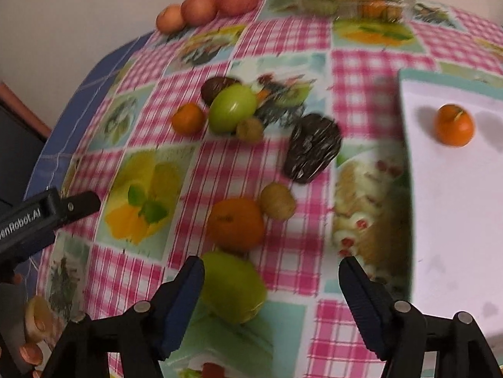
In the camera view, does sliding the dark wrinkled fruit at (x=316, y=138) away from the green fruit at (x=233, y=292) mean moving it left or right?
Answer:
Right.
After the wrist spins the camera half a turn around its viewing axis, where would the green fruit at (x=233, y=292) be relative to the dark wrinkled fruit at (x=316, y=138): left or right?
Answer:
Right.
